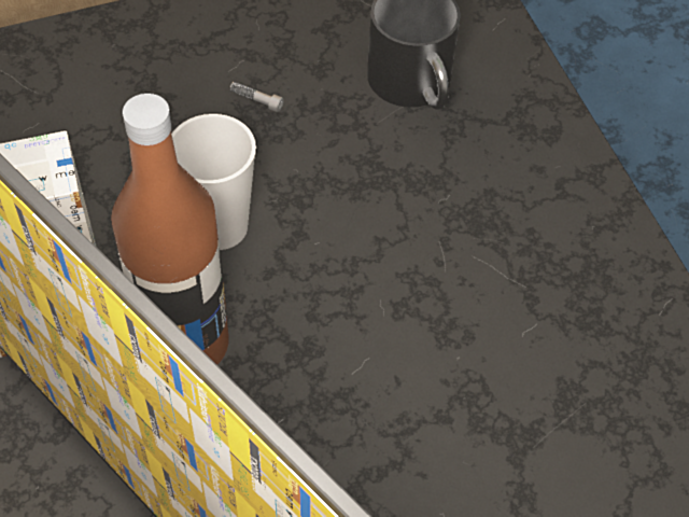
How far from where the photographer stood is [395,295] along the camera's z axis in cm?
105.8

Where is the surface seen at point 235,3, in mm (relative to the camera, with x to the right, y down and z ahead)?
(-116, -269, 1255)

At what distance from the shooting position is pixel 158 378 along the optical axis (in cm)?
59.8

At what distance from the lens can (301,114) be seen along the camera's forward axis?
46.15 inches

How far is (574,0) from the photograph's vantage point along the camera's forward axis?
2.198 metres

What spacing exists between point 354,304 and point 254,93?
255 millimetres

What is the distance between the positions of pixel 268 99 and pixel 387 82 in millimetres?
117

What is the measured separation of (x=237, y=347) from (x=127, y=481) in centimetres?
20.6

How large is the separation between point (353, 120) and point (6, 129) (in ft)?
1.109

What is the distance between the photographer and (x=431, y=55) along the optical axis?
1.118 meters

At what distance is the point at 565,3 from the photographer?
86.31 inches

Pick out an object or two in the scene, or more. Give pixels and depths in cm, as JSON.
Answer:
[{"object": "bolt", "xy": [258, 96], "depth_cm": 116.8}, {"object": "bottle", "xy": [170, 231], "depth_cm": 84.1}, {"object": "cup", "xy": [218, 158], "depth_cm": 105.8}, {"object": "mug", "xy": [412, 64], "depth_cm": 113.0}]

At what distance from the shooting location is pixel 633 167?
1982 millimetres

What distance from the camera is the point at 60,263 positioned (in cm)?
60.9

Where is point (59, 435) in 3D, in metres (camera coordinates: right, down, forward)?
(-0.234, 0.146, 0.974)
